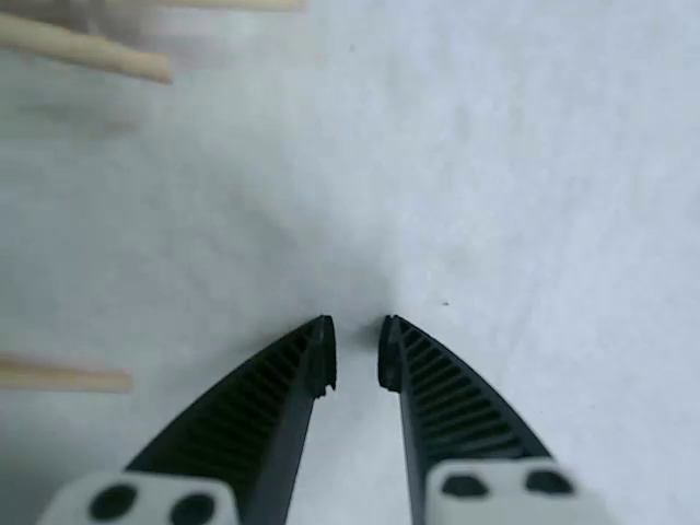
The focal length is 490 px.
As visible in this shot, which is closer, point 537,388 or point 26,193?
point 26,193

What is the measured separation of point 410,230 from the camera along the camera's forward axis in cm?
14.6

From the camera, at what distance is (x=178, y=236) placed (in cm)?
13.4

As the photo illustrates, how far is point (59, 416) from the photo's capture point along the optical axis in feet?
0.456

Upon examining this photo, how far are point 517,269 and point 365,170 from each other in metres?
0.058

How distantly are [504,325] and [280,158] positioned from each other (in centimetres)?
8.9

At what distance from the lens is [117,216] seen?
130mm

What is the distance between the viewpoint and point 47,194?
126 millimetres

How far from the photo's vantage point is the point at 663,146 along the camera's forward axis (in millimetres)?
153

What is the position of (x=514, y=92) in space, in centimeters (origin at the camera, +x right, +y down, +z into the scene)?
(4.4, -4.9, 14.2)

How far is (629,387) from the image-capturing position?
177mm

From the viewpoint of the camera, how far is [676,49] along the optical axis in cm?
14.6

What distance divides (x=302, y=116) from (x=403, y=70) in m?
0.030

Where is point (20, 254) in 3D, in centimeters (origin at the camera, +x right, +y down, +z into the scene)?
(-8.8, -0.2, 12.8)

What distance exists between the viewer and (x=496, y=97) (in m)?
0.142

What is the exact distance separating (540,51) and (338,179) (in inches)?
2.68

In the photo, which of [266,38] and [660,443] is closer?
[266,38]

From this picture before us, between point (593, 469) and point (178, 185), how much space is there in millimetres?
177

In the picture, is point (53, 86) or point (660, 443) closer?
point (53, 86)

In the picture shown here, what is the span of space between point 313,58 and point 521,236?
0.081 metres

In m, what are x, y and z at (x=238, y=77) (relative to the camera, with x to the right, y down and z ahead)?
(-0.032, -0.048, 0.128)
